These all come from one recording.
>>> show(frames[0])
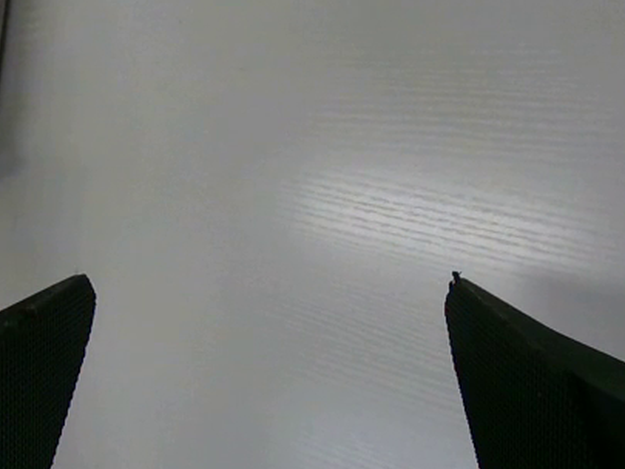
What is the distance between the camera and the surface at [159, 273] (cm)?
around 46.3 cm
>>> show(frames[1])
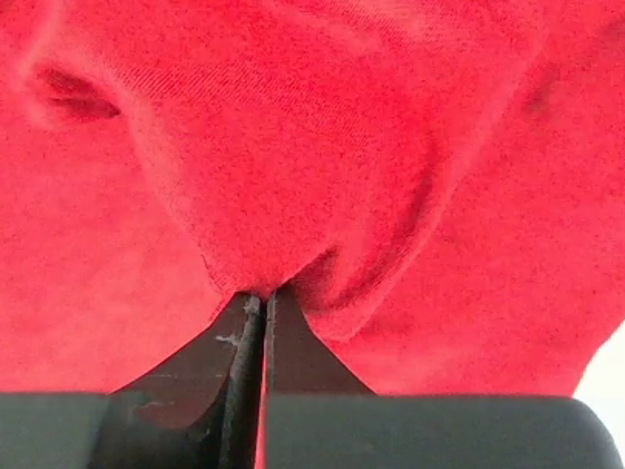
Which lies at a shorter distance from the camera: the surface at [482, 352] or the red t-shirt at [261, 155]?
the red t-shirt at [261, 155]
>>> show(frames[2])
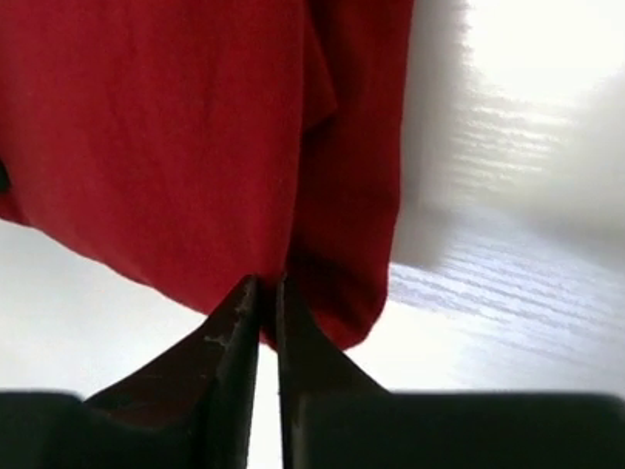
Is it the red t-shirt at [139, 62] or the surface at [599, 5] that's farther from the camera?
the red t-shirt at [139, 62]
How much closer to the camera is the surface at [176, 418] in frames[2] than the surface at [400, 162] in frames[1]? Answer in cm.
9.0 cm
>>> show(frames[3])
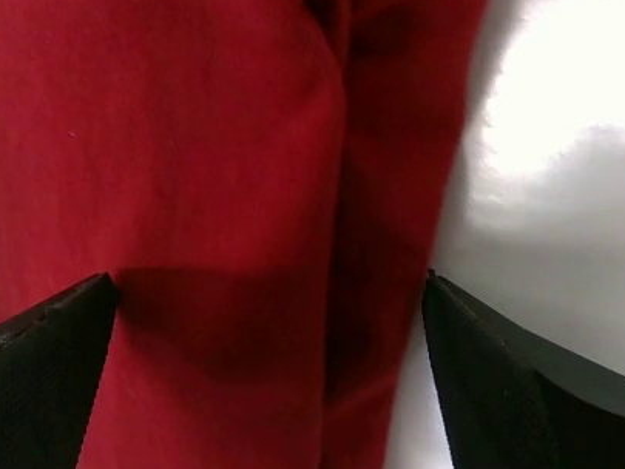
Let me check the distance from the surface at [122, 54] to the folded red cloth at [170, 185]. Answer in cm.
around 3.1 cm
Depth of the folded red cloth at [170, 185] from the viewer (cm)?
around 13.3 cm
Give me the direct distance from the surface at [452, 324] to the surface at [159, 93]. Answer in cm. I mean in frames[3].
around 7.9 cm
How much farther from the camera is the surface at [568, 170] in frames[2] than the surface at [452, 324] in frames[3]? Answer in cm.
2.3 cm
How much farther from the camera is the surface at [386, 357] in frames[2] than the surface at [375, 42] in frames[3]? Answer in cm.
7.5 cm
